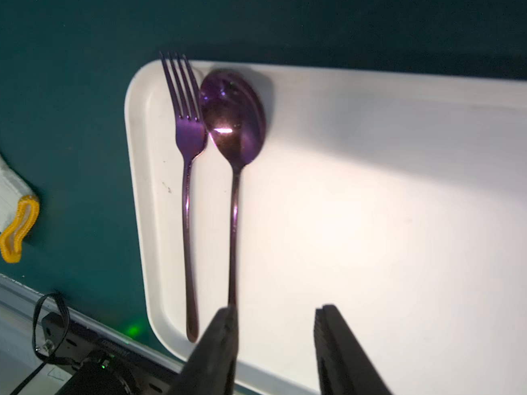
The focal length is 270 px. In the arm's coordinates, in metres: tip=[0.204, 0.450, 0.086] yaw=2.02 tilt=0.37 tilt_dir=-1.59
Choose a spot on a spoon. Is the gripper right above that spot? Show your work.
Spoon: at (233, 119)
Where the gripper would land: (319, 234)
Gap right in the picture ≈ -0.049 m
Gap up in the picture ≈ 0.062 m
Picture right, in the arm's axes = (cos(yaw), sin(yaw)) = (cos(2.02), sin(2.02)) = (-0.434, 0.901)
Picture up, in the arm's axes = (-sin(yaw), cos(yaw)) = (-0.901, -0.434)
Move = gap right × picture right + gap up × picture up = -0.049 × (-0.434, 0.901) + 0.062 × (-0.901, -0.434) = (-0.035, -0.071) m
Target = tip + move = (0.204, 0.450) + (-0.035, -0.071) = (0.169, 0.379) m
Distance to move = √((-0.035)² + (-0.071)²) = 0.079 m
Lined up (within 0.02 m)? 0.079 ≥ 0.02, so no
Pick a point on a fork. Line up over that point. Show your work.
Fork: at (189, 128)
Where the gripper would land: (319, 234)
Gap right in the picture ≈ -0.083 m
Gap up in the picture ≈ 0.056 m
Picture right, in the arm's axes = (cos(yaw), sin(yaw)) = (cos(2.02), sin(2.02)) = (-0.434, 0.901)
Picture up, in the arm's axes = (-sin(yaw), cos(yaw)) = (-0.901, -0.434)
Move = gap right × picture right + gap up × picture up = -0.083 × (-0.434, 0.901) + 0.056 × (-0.901, -0.434) = (-0.014, -0.099) m
Target = tip + move = (0.204, 0.450) + (-0.014, -0.099) = (0.190, 0.351) m
Distance to move = √((-0.014)² + (-0.099)²) = 0.100 m
Lined up before the move (within 0.02 m)? 0.100 ≥ 0.02, so no
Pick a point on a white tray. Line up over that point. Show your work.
White tray: at (428, 215)
Where the gripper would land: (319, 234)
Gap right in the picture ≈ 0.054 m
Gap up in the picture ≈ 0.020 m
Picture right, in the arm's axes = (cos(yaw), sin(yaw)) = (cos(2.02), sin(2.02)) = (-0.434, 0.901)
Picture up, in the arm's axes = (-sin(yaw), cos(yaw)) = (-0.901, -0.434)
Move = gap right × picture right + gap up × picture up = 0.054 × (-0.434, 0.901) + 0.020 × (-0.901, -0.434) = (-0.041, 0.040) m
Target = tip + move = (0.204, 0.450) + (-0.041, 0.040) = (0.163, 0.490) m
Distance to move = √((-0.041)² + 0.040²) = 0.057 m
Lined up before the move (within 0.02 m)? 0.057 ≥ 0.02, so no
